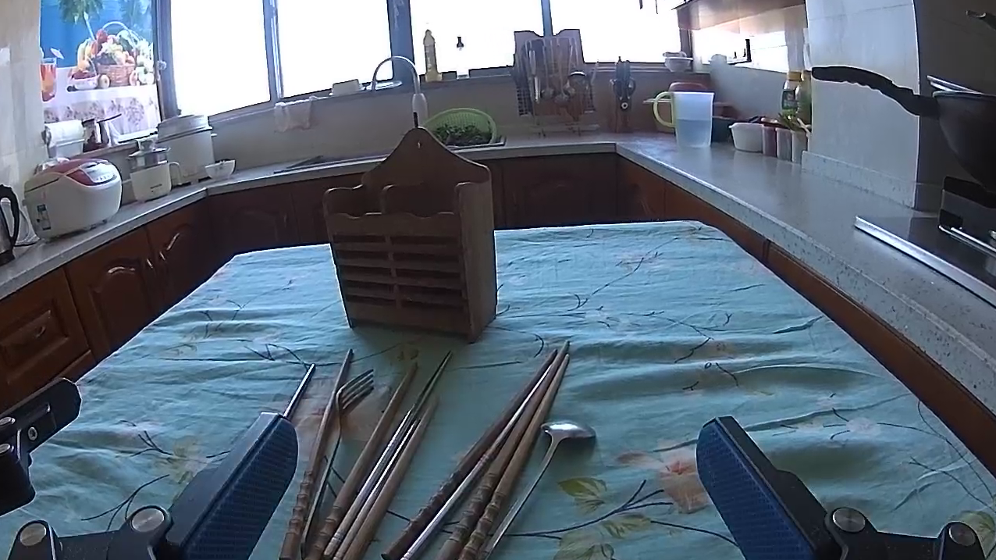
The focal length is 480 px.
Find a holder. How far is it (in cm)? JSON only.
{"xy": [412, 254], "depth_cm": 39.6}
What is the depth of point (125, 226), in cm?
103.8
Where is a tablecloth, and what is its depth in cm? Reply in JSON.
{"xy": [678, 336], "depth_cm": 37.4}
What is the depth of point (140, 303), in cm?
114.8
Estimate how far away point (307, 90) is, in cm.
213.9
